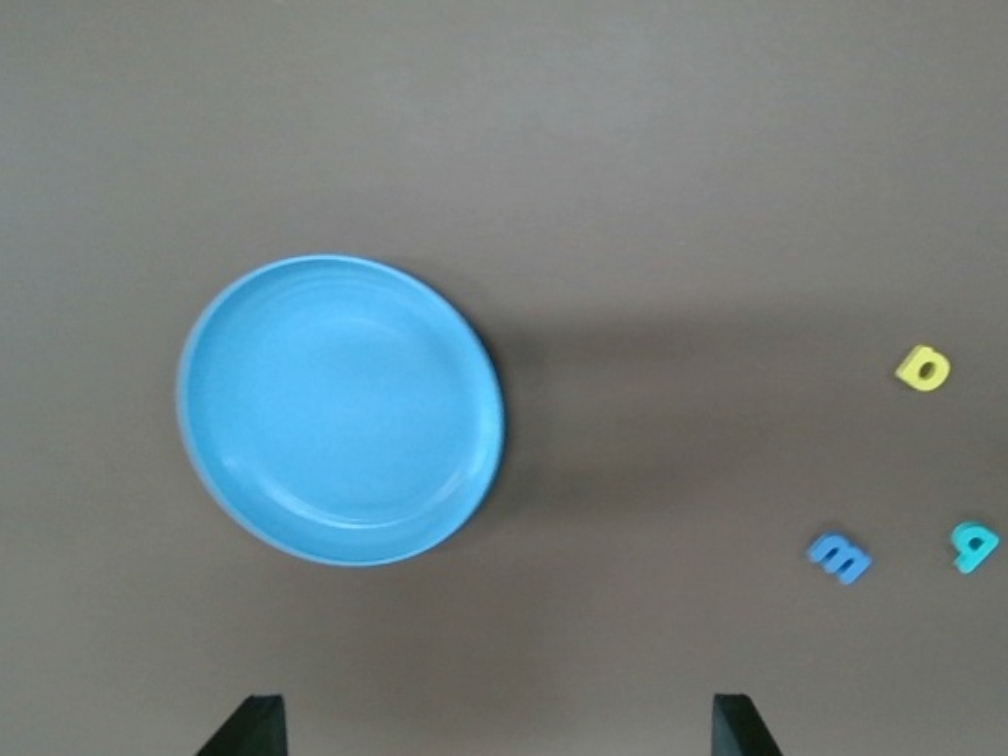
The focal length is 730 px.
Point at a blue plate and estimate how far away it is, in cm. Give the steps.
Location: (340, 406)
Opposite edges: (178, 410), (503, 410)
Apparent size = 503 − 178 = 325 px
Actual size ≈ 19.8 cm
Distance = focal length × actual size / apparent size = 730 × 19.8 / 325 = 44.5 cm
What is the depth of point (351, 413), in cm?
45.7
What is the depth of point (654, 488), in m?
0.471
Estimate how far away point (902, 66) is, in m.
0.391
